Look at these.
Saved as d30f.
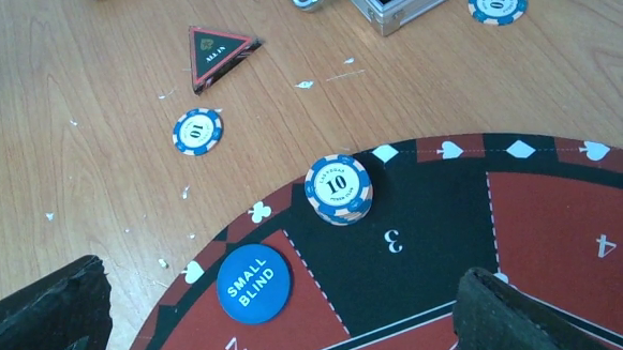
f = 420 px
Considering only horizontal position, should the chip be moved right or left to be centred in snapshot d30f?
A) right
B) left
A) right
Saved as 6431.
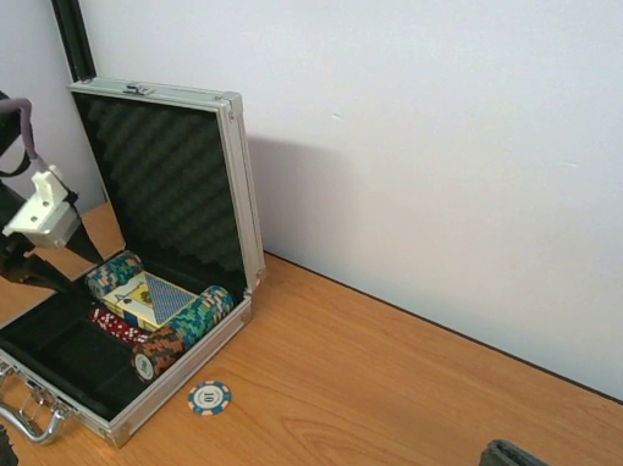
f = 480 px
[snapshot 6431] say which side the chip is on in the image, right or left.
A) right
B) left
B) left
